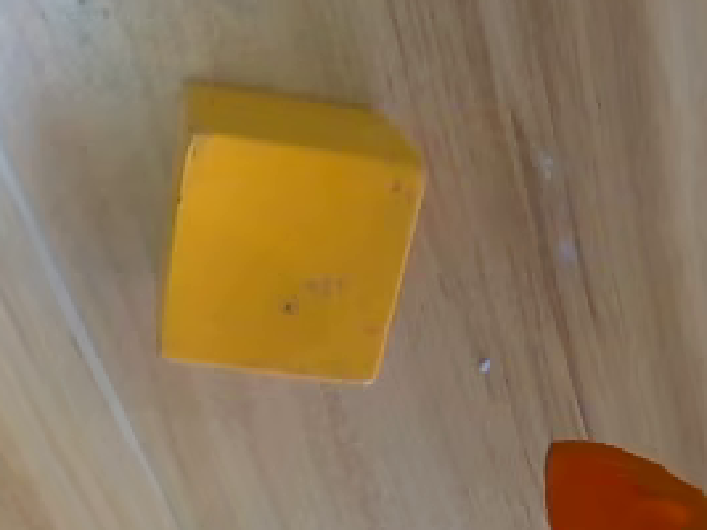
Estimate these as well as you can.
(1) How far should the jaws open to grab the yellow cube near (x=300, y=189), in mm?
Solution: Roughly 39 millimetres.
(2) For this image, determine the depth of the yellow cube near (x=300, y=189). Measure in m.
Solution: Roughly 0.167 metres.
